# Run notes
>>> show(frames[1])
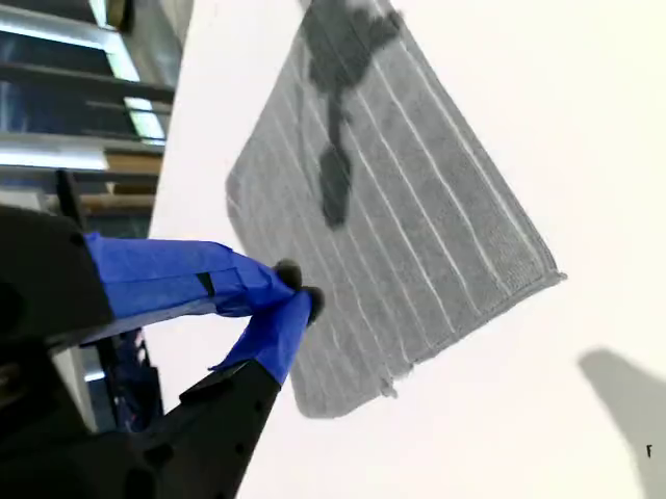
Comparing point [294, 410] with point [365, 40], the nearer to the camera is point [365, 40].
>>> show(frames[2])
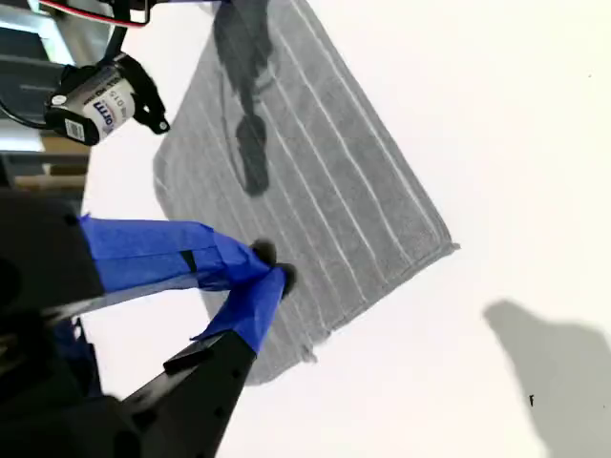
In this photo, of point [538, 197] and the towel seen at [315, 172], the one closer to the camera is point [538, 197].
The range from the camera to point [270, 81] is 36.3 centimeters.
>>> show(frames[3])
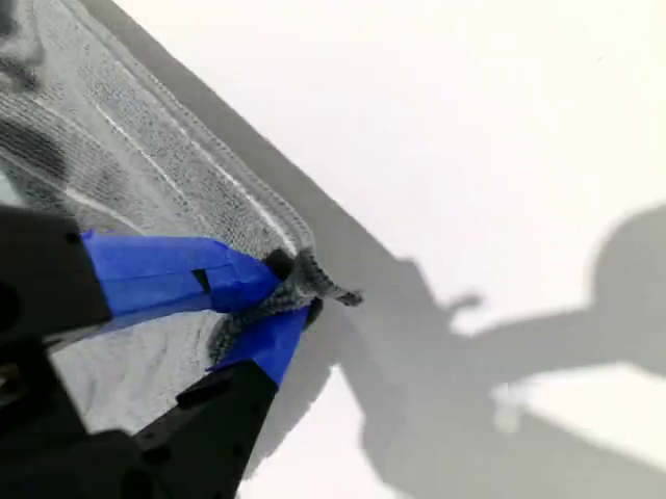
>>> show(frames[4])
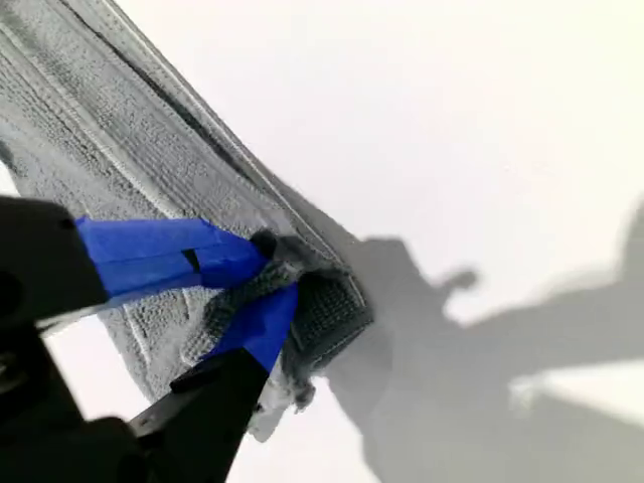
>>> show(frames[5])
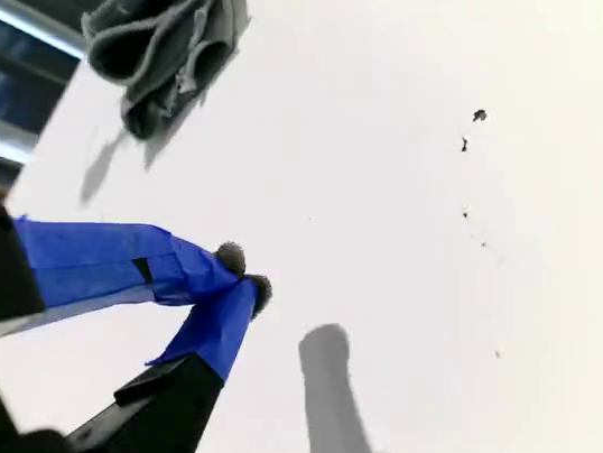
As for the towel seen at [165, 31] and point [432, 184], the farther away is the towel seen at [165, 31].
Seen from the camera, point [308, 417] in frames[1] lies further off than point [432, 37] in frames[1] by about 14.3 centimeters.
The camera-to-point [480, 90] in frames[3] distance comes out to 13.8 centimeters.
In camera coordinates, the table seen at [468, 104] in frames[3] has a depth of 14.0 centimeters.
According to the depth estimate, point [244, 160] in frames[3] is 18.0 centimeters from the camera.
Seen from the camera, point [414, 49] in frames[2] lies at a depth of 25.7 centimeters.
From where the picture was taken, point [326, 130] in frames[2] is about 31.7 centimeters away.
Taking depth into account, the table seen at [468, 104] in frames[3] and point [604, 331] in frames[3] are 7.9 centimeters apart.
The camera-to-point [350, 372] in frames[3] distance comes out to 18.4 centimeters.
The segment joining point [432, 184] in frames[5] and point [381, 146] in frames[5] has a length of 2.7 centimeters.
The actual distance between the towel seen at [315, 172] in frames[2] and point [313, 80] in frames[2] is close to 6.8 centimeters.
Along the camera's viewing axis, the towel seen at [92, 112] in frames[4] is 17.5 centimeters out.
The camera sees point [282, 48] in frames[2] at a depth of 34.8 centimeters.
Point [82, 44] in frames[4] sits 17.5 centimeters from the camera.
